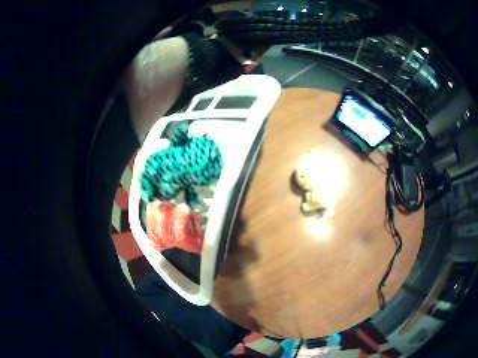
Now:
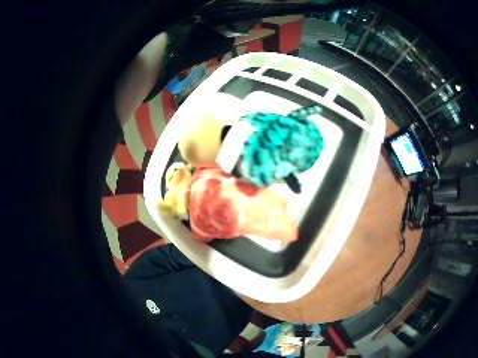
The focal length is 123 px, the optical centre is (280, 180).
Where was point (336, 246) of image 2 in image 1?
[211, 250]
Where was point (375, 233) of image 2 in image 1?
[342, 232]
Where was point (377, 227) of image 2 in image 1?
[342, 224]
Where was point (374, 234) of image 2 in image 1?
[340, 234]
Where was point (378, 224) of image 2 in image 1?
[344, 220]
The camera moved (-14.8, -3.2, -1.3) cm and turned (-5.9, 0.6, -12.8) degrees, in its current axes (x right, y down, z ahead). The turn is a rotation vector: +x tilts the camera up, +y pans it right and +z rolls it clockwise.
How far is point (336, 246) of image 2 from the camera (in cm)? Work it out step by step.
Match in image 1: (211, 250)
Lens distortion: too large to triangulate
Depth by eye ≈ 11.6 cm
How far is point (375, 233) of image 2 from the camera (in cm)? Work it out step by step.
Match in image 1: (342, 232)
Lens distortion: too large to triangulate
Depth by eye ≈ 23.1 cm
